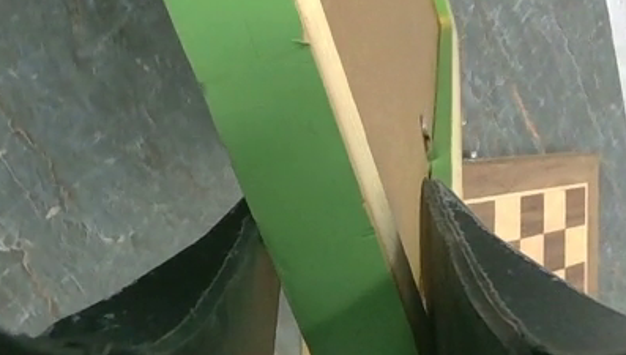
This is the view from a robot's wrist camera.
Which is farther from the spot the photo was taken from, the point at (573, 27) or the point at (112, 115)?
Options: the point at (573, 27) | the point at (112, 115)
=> the point at (573, 27)
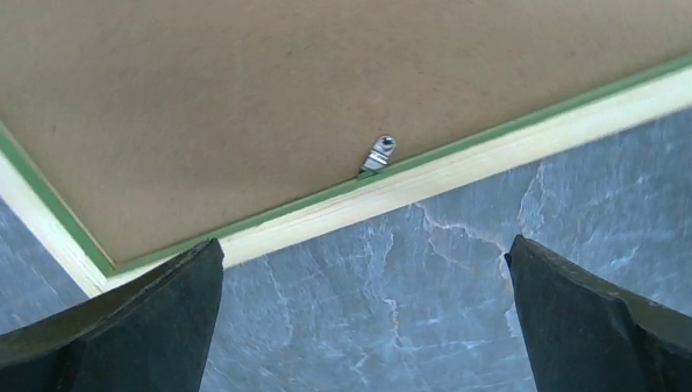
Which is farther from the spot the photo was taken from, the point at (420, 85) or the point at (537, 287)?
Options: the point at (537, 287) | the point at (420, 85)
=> the point at (420, 85)
